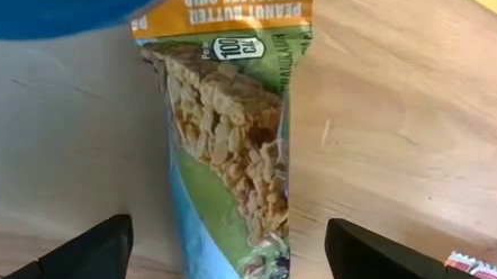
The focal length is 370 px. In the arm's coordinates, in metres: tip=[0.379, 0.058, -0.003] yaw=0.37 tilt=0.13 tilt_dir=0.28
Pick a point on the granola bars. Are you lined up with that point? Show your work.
Granola bars: pixel (233, 181)
Going straight down, the gripper lands at: (235, 236)
Offset right in the picture ≈ -0.007 m
Offset up in the picture ≈ 0.027 m
Picture right, in the arm's axes = (cos(yaw), sin(yaw)) = (cos(0.37), sin(0.37)) = (0.932, 0.362)
Picture up, in the arm's axes = (-sin(yaw), cos(yaw)) = (-0.362, 0.932)
Move = offset right × picture right + offset up × picture up = -0.007 × (0.932, 0.362) + 0.027 × (-0.362, 0.932) = (-0.016, 0.023) m
New position = tip + move = (0.379, 0.058) + (-0.016, 0.023) = (0.363, 0.081) m
Distance to move = √((-0.016)² + 0.023²) = 0.028 m
Lined up (within 0.02 m)? 0.028 ≥ 0.02, so no
